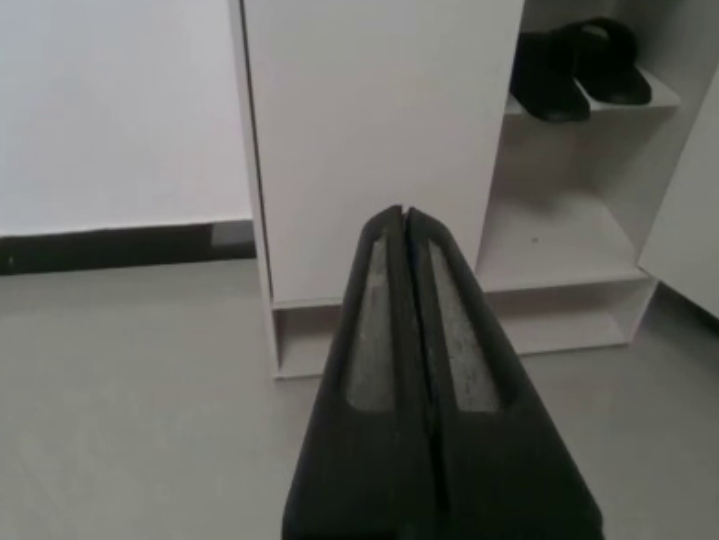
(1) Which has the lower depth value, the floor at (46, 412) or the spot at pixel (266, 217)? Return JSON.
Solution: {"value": "spot at pixel (266, 217)"}
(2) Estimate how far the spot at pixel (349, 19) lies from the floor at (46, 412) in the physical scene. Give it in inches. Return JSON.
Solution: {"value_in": 28.2}
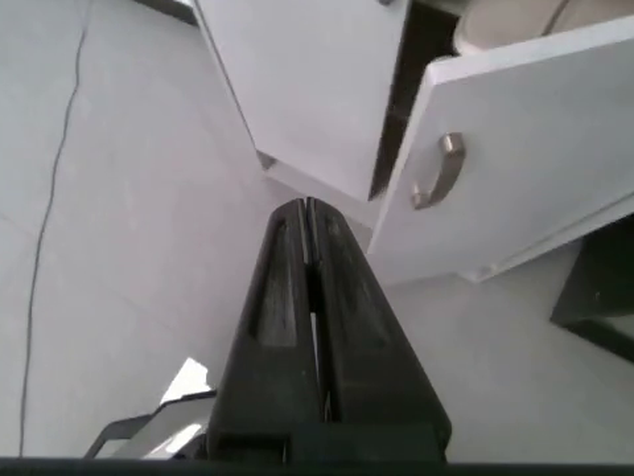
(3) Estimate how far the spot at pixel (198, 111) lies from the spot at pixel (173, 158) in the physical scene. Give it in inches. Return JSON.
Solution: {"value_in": 5.9}
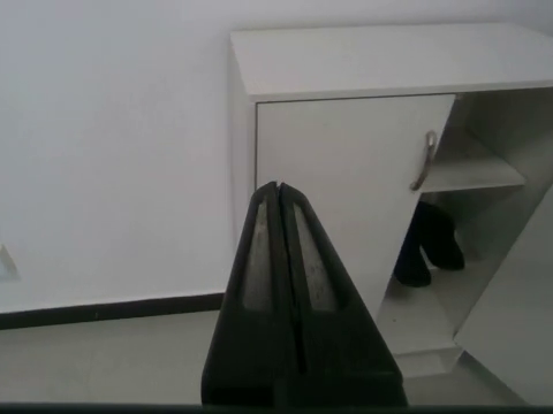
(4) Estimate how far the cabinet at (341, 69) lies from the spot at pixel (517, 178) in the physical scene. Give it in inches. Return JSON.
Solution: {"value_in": 19.7}
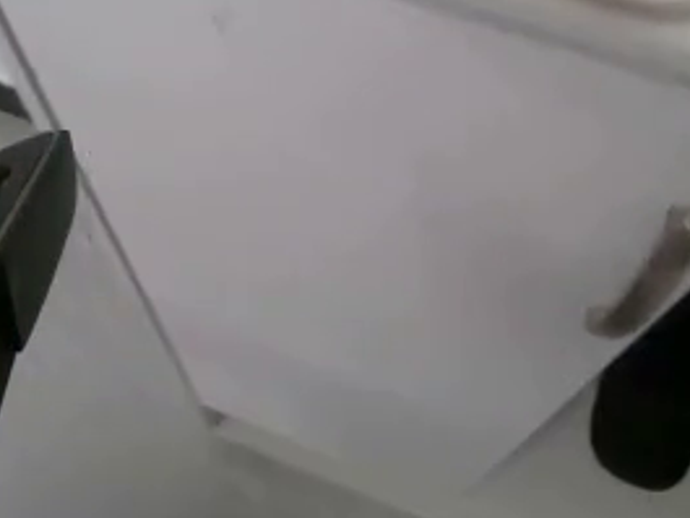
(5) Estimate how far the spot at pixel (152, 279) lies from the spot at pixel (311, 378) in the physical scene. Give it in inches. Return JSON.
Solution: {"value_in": 6.6}
